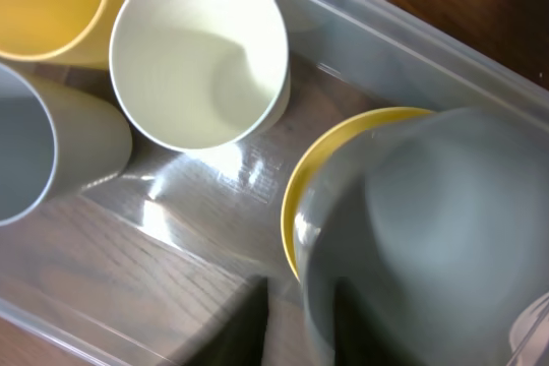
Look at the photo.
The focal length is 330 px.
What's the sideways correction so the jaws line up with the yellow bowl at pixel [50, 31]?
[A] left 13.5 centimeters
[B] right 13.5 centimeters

A

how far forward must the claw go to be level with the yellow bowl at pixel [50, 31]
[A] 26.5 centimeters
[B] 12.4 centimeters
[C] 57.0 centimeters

B

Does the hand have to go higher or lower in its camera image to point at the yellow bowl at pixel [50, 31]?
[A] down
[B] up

B

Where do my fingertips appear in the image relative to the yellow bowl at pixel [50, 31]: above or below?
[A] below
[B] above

A

